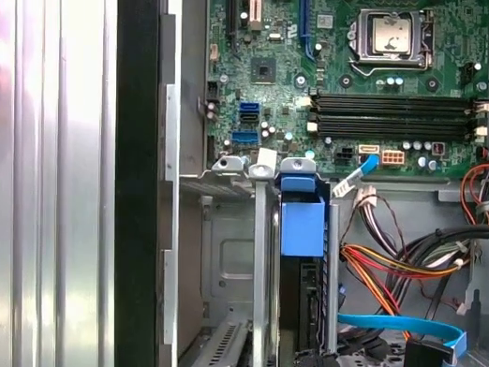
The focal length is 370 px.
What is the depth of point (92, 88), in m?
0.34
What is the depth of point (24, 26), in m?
0.33
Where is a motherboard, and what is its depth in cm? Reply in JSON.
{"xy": [335, 83], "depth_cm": 32.1}
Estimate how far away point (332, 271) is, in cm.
19.4
